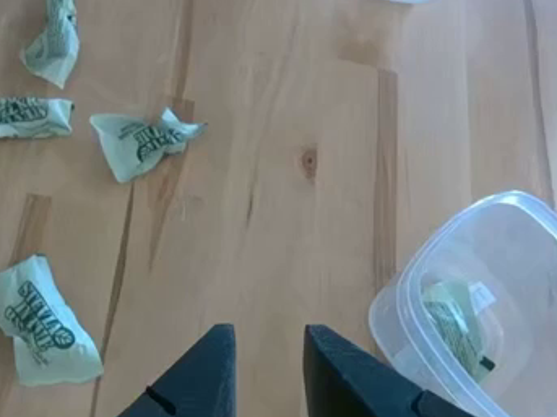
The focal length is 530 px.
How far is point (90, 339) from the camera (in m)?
0.20
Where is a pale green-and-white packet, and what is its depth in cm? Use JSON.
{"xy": [56, 349], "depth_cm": 19.9}
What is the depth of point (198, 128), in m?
0.25
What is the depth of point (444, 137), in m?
0.29
